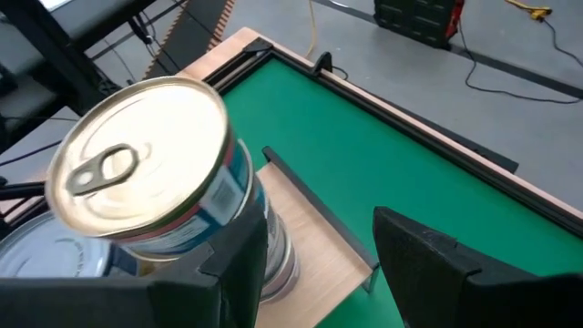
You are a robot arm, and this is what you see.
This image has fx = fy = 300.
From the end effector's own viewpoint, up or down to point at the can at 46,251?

Down.

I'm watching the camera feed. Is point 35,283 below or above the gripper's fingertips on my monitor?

Below.

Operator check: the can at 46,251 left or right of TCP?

Left.

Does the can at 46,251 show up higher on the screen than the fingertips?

No.

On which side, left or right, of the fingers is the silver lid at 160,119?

Left.

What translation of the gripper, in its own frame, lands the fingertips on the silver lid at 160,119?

Left: 77 mm, up: 26 mm, forward: 47 mm.

